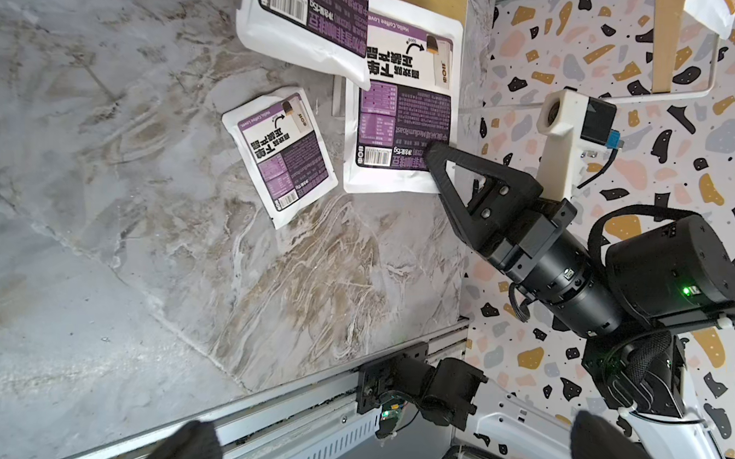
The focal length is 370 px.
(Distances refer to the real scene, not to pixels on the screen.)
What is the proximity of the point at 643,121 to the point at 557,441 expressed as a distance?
58.5 cm

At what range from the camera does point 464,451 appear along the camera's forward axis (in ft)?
2.755

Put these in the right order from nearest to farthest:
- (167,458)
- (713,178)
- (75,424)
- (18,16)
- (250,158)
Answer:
(167,458), (18,16), (75,424), (250,158), (713,178)

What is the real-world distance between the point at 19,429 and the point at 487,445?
0.833m

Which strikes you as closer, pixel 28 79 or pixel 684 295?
pixel 684 295

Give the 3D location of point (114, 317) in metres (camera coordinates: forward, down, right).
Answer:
(0.301, 0.063, -0.194)

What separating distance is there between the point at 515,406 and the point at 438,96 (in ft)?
1.400

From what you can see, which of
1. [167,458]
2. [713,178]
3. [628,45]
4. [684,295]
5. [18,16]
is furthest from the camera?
[628,45]

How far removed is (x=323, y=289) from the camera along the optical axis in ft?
1.556

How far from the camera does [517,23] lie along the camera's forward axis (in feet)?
2.703

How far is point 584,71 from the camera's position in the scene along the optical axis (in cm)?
74.2

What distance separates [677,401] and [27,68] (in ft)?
1.704

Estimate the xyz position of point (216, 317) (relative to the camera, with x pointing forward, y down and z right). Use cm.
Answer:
(36.6, 7.9, -14.3)

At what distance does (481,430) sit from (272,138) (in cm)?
44.5

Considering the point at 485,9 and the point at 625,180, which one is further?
the point at 485,9

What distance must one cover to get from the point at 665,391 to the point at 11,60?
508 millimetres

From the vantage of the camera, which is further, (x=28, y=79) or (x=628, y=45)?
(x=628, y=45)

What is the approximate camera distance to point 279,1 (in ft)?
0.575

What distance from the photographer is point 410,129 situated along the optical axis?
0.870ft

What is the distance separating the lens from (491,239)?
0.268 metres

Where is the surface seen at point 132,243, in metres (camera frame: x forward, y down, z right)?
(0.304, 0.010, -0.182)

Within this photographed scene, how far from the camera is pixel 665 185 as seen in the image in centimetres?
65.8

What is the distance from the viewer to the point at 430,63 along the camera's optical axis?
0.266 m
